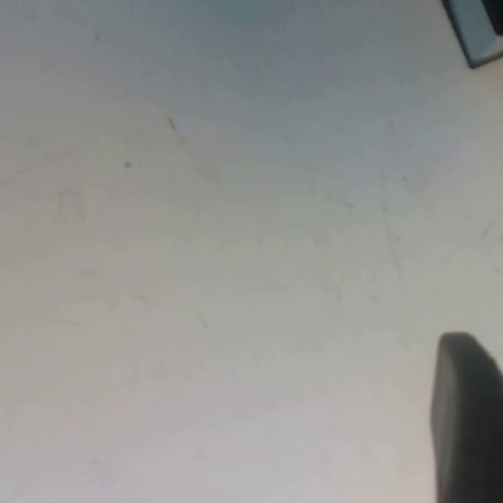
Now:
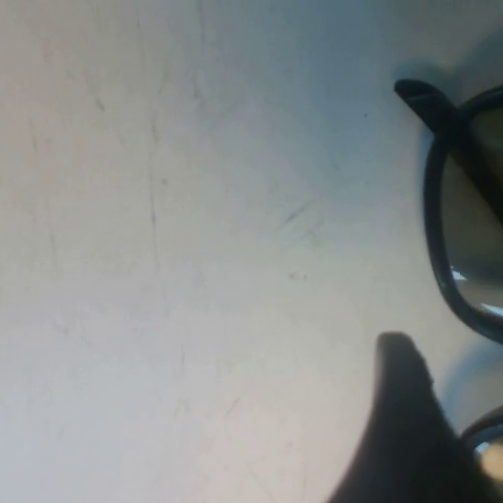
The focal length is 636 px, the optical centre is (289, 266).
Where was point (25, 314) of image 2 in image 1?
[334, 349]
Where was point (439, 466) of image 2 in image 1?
on the gripper
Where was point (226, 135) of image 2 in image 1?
[427, 196]
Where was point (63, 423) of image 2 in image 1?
[377, 419]
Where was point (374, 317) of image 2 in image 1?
out of view
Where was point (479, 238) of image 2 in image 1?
out of view
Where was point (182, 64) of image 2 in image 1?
[388, 164]
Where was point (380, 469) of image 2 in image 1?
on the gripper
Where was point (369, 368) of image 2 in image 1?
out of view
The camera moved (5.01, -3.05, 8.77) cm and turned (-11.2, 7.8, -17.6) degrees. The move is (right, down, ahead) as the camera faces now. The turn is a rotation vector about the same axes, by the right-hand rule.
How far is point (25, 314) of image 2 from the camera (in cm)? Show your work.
In image 1: (334, 349)
Lens distortion: small
Corrected for the turn = (334, 349) rotated by (11.2, -7.8, 17.6) degrees = (240, 222)
Disparity in x = 240 − 25 = 215 px
Pixels from centre = 240 − 289 = -49 px
Depth = (focal length × move right − pixels from centre × move ahead) ÷ disparity = (636 × 5.01 − (-49) × 8.77) ÷ 215 = (3186.36 − (-429.73)) ÷ 215 = 3616.09 ÷ 215 = 16.8 cm
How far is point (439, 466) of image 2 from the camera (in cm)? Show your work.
In image 1: it moves with the camera, so can't triangulate
Depth by eye ≈ 6.8 cm
